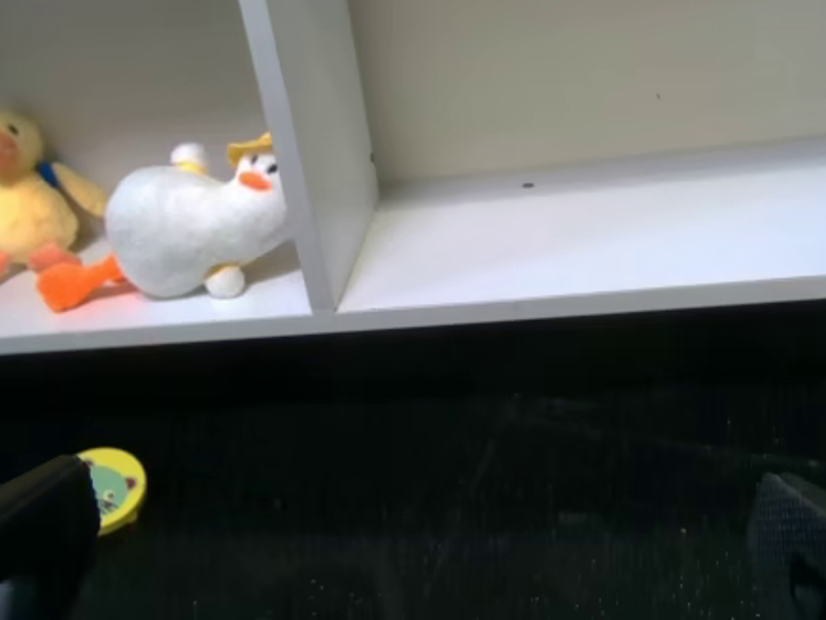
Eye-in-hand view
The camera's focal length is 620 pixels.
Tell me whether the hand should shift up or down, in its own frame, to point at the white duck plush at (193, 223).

down

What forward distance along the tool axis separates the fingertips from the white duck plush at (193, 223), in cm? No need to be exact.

24 cm

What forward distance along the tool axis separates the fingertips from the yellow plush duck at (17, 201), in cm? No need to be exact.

32 cm

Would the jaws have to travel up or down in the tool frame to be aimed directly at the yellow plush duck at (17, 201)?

down

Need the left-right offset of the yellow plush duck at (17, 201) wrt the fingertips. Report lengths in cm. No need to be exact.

left 26 cm

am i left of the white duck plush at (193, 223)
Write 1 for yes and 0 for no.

0

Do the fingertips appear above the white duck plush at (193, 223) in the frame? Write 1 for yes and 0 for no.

0

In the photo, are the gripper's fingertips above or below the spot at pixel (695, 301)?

below

